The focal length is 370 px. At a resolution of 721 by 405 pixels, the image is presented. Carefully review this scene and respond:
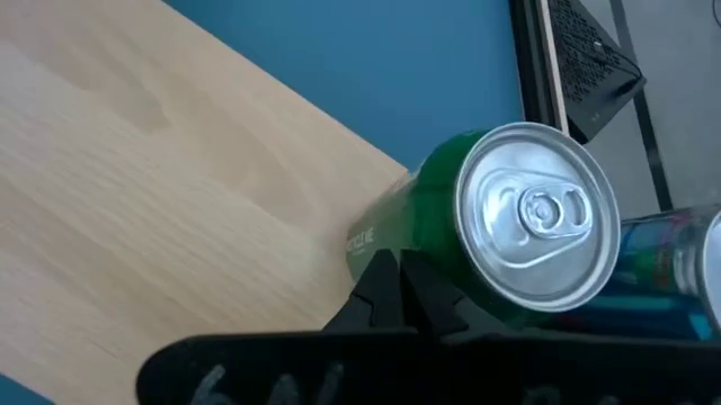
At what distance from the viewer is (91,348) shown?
162 mm

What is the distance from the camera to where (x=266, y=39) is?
0.274 m

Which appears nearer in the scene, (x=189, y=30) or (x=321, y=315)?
(x=321, y=315)

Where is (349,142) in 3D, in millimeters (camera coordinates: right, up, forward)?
(-9, 38, 221)

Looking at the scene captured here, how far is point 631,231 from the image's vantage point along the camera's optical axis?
0.397 feet

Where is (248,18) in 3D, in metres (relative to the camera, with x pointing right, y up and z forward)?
(-0.088, 0.140, 0.273)

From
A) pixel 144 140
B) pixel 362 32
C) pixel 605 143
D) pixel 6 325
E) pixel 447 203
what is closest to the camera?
pixel 447 203

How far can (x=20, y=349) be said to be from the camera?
0.512ft

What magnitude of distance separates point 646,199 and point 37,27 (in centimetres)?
175.9

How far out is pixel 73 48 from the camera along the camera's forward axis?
0.196 metres

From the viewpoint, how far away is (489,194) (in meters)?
0.101

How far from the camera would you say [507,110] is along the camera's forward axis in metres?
0.315

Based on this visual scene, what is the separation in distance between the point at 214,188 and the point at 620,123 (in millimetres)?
1735

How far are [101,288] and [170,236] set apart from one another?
0.037 m

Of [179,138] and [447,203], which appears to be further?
[179,138]

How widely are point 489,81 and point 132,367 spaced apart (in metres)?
0.320

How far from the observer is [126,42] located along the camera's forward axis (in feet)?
0.669

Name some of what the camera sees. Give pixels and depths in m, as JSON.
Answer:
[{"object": "blue can", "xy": [676, 264], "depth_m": 0.102}]
